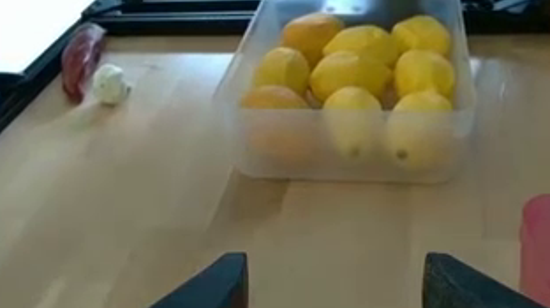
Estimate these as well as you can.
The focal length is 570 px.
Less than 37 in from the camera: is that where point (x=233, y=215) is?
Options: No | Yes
Yes

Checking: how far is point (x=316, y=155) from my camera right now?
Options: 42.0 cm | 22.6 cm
42.0 cm

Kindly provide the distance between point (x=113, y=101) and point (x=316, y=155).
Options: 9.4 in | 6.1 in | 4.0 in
9.4 in

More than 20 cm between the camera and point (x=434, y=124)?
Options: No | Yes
Yes

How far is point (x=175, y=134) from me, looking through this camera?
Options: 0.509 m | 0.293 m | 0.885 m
0.509 m

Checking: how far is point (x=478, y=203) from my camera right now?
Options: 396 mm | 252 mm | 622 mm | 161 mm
396 mm

